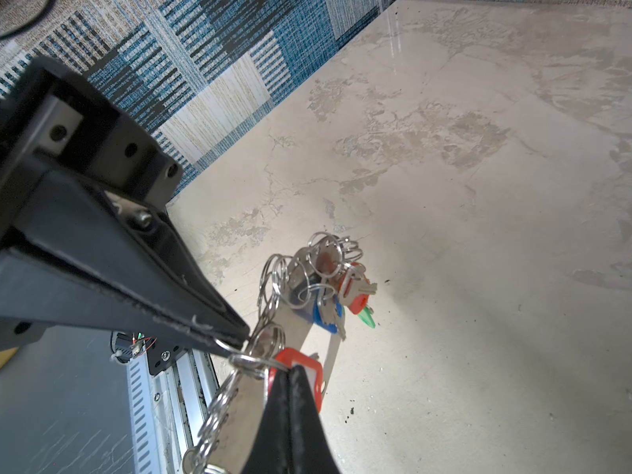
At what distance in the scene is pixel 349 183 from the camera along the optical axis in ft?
1.364

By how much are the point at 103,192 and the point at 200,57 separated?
0.574 m

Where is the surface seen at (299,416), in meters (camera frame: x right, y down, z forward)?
(-0.005, 0.044, 0.071)

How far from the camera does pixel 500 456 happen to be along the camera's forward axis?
22.9cm

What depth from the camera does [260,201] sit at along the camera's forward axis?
1.545 ft

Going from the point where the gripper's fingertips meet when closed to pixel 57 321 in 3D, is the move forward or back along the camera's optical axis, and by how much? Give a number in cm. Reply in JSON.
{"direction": "back", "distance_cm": 1.9}

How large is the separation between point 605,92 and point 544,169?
4.71 inches

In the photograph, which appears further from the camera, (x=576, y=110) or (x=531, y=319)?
(x=576, y=110)

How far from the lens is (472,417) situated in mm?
245

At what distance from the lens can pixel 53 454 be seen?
0.365 meters

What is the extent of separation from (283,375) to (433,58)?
56.0cm

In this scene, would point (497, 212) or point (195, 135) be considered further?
point (195, 135)

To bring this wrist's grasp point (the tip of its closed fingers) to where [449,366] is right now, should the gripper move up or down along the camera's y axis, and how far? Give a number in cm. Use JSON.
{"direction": "down", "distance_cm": 6.4}

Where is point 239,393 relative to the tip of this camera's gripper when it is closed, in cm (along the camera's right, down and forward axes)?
(-1.9, 0.8, 0.8)

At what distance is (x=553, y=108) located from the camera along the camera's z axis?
1.172ft

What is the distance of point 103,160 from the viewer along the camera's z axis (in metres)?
0.098

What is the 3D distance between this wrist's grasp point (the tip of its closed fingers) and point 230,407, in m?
0.026

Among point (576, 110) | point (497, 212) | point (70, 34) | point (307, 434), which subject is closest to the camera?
point (307, 434)

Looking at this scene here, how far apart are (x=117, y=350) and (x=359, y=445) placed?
40.6 centimetres

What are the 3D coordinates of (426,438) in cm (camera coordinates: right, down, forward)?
(9.5, 16.5, 24.7)

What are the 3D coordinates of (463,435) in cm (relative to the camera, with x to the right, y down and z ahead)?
(12.2, 15.7, 24.1)

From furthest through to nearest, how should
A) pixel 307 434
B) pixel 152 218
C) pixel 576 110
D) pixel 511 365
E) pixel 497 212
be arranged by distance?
1. pixel 576 110
2. pixel 497 212
3. pixel 511 365
4. pixel 152 218
5. pixel 307 434

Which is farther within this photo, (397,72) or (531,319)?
(397,72)

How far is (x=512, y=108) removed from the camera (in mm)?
379

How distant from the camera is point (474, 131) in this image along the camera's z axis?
1.252ft

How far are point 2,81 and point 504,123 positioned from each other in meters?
0.767

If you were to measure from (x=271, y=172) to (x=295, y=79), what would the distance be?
1.010ft
